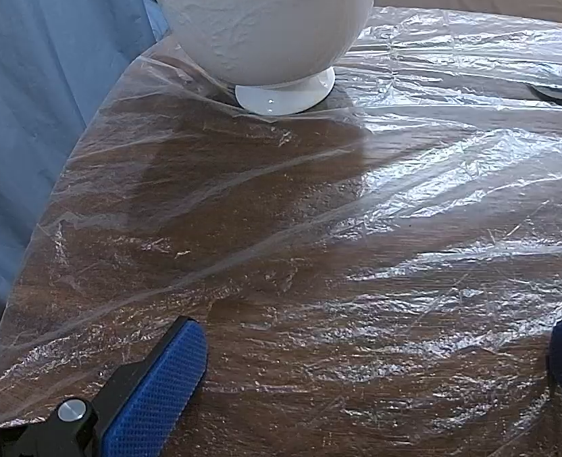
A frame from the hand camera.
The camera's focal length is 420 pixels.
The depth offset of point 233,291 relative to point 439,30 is -2.3 inches.
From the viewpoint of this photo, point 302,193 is 5.4 inches away.
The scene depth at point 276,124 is 6.2 inches.
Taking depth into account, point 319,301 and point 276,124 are 2.9 inches apart.
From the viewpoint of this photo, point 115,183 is 6.1 inches away.
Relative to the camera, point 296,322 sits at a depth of 4.4 inches.
